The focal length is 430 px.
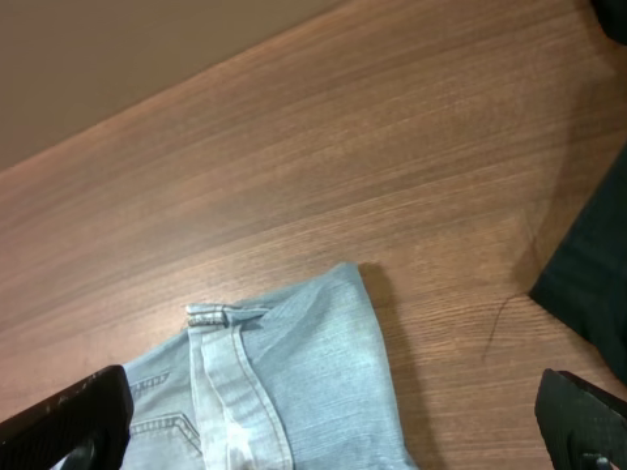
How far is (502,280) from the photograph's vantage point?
32.6cm

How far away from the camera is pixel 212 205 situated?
469 mm

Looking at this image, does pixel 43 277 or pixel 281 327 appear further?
pixel 43 277

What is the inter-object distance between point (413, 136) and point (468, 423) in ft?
0.814

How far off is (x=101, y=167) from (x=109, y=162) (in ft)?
0.045

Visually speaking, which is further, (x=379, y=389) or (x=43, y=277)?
(x=43, y=277)

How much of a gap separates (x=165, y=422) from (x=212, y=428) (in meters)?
0.059

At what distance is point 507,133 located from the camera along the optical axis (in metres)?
0.352

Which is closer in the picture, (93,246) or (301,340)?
(301,340)

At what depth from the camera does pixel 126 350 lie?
470mm

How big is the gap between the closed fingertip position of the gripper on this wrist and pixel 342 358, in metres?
0.271

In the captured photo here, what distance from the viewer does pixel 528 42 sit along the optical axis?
0.364 metres

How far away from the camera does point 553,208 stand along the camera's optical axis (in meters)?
0.323

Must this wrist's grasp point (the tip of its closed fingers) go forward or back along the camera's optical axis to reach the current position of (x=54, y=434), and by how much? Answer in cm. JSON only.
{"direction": "back", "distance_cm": 2.2}

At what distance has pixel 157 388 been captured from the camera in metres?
0.439

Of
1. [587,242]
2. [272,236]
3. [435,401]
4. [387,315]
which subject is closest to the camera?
[587,242]

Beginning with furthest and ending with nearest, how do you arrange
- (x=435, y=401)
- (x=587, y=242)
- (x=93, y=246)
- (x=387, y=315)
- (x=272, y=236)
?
(x=93, y=246) > (x=272, y=236) > (x=387, y=315) > (x=435, y=401) > (x=587, y=242)

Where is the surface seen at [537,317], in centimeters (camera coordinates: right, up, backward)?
(17.0, -6.3, -30.9)

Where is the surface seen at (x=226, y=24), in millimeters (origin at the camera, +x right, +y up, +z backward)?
(-95, 232, -471)

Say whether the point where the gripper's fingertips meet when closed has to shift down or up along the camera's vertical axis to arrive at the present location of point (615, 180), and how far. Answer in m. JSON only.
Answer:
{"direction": "up", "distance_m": 0.071}

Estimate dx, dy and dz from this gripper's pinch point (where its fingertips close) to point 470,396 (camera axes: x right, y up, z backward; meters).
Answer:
(0.114, -0.089, -0.221)

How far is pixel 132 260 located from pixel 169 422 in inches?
7.23

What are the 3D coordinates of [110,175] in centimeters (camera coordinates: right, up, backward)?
(-25.4, 7.5, -55.1)

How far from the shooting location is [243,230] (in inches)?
17.44

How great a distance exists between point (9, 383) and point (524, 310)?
22.95 inches

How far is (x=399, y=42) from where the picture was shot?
420 millimetres

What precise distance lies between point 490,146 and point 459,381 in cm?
19.8
